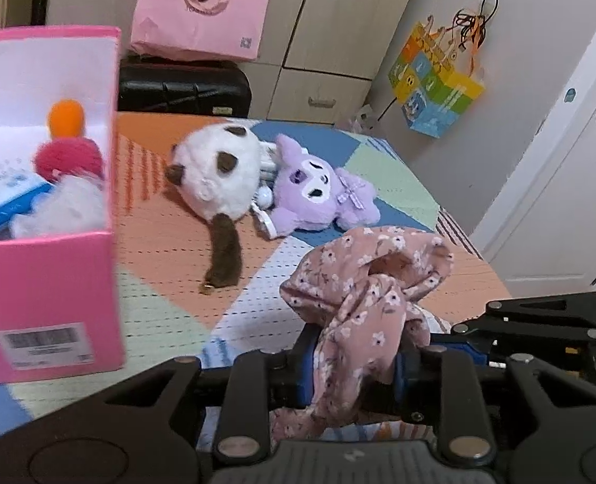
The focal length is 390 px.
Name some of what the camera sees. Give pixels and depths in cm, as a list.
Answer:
- purple plush (316, 195): 33.5 cm
- panda plush (215, 174): 28.5 cm
- black case (184, 87): 81.4 cm
- floral scrunchie (368, 290): 13.3 cm
- pink tote bag (202, 6): 77.0 cm
- colourful bag (437, 90): 83.8 cm

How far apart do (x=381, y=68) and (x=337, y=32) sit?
8.95 inches

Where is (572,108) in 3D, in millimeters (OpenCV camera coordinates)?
(587, -297, 670)

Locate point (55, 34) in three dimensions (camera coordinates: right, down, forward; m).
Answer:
(-0.235, -0.190, 0.278)

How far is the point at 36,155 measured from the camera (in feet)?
0.868

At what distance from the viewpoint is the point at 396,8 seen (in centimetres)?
106.0

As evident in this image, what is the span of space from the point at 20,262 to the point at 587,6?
3.120ft

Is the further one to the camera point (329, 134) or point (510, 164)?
point (510, 164)

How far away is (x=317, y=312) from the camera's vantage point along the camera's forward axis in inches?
5.52

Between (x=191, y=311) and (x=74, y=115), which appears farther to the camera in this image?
(x=74, y=115)

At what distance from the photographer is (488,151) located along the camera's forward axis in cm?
83.7

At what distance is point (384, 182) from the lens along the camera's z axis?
1.478 feet

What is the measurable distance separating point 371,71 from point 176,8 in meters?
0.703

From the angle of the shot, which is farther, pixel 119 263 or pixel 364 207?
pixel 364 207

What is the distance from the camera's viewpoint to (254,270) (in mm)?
295

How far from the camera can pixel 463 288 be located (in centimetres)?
34.9

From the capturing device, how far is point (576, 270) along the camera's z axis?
3.929 ft

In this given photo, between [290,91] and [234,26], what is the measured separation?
0.381 metres
